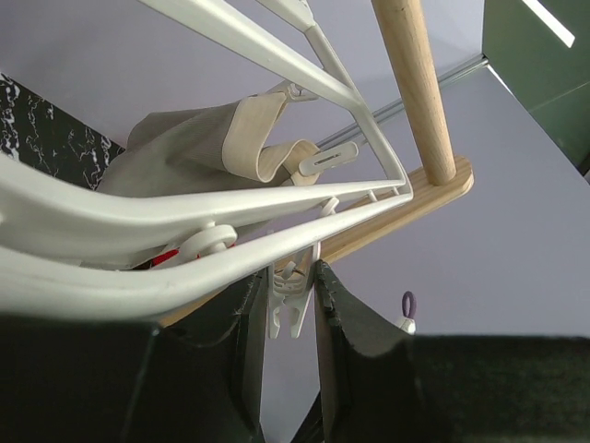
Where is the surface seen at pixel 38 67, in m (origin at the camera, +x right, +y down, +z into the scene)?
(-0.477, -0.290, 0.657)

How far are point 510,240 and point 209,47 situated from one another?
813 millimetres

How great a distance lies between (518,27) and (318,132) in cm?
208.8

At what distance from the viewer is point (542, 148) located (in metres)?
0.897

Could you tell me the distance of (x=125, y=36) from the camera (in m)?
0.656

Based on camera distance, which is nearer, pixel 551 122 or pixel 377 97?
pixel 377 97

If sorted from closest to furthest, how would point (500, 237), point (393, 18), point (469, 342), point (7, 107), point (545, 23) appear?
point (469, 342), point (393, 18), point (7, 107), point (500, 237), point (545, 23)

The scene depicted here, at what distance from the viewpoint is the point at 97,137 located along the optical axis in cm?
81.0

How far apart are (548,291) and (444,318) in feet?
0.762

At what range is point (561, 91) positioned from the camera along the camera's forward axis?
7.691 feet

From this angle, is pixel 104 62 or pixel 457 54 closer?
pixel 104 62

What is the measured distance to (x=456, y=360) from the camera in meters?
0.036

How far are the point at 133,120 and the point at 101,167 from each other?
13.5 centimetres

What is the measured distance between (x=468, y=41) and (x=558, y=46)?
176.2 centimetres

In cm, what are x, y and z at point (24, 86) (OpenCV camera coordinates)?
(-51.8, -26.4, 67.7)

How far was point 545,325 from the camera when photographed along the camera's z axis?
0.788 meters

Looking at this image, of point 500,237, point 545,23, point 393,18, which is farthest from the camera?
point 545,23

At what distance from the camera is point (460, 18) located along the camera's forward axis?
887 millimetres

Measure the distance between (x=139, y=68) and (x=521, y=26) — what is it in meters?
2.546

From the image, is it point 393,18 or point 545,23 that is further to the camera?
point 545,23

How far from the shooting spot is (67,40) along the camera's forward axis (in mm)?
632

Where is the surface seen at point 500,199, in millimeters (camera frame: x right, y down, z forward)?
(513, -63, 899)

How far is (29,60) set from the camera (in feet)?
2.104
